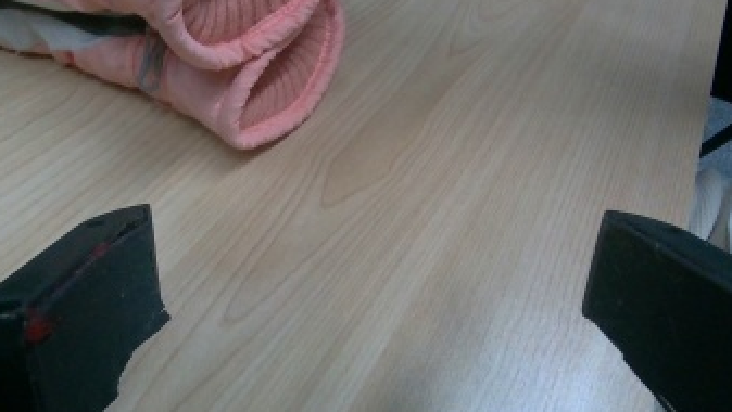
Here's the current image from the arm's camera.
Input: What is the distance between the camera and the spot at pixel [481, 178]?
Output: Around 20.6 cm.
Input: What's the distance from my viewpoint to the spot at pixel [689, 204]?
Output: Estimated at 21.4 cm.
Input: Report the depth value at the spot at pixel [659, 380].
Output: It's 8.0 cm away.
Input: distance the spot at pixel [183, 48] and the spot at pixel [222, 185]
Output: It comes to 5.5 cm.
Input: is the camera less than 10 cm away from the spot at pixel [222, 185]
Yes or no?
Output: no
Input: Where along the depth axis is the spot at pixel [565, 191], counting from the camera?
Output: That's 20.8 cm.
